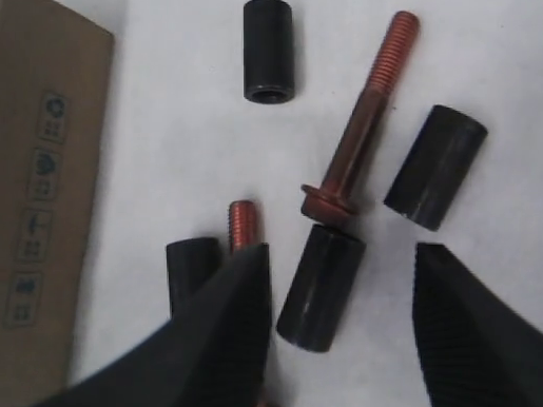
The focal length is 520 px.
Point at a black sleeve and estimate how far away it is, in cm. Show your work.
Pixel: (320, 288)
Edges: (299, 347), (342, 231)
Apparent size = √((342 − 299)² + (347 − 231)²) = 124 px
Real size ≈ 3.5 cm
Depth = focal length × real size / apparent size = 520 × 3.5 / 124 = 14.7 cm
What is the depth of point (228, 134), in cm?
18.9
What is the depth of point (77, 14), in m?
0.204
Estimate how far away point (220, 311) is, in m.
0.086
